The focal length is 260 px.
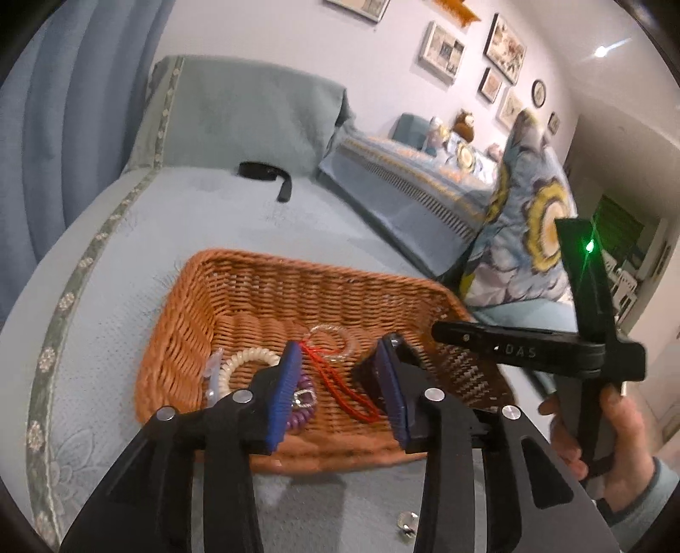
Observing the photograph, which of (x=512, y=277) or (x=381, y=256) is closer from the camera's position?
(x=512, y=277)

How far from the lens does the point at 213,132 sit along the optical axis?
0.742m

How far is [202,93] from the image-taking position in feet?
2.151

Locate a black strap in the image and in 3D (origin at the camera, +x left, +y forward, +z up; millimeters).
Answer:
[268, 175], at (242, 805, 357)

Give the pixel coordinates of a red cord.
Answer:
(340, 383)

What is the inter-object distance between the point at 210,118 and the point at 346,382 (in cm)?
95.8

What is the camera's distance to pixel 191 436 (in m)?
0.061

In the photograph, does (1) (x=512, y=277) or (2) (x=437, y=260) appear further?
(2) (x=437, y=260)

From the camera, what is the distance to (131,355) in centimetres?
17.3

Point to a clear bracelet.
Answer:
(336,340)

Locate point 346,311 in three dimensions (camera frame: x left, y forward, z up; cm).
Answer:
(-0.7, 28.3, -3.3)

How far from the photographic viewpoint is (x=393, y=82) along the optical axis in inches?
41.20

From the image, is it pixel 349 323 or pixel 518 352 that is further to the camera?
pixel 349 323

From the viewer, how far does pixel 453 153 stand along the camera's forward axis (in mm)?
1105

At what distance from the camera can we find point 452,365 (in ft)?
0.834

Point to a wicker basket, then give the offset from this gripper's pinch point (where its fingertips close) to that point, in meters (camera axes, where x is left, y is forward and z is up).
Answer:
(264,294), offset (0.077, 0.126, 0.022)

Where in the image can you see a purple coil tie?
(304,409)

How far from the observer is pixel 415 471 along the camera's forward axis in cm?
17.0

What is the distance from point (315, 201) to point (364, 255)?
293 millimetres

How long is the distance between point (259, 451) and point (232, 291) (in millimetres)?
205

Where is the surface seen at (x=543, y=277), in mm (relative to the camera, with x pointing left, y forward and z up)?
(-408, 407, 8)

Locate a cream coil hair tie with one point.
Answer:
(238, 362)

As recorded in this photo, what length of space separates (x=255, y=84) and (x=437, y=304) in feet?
3.188
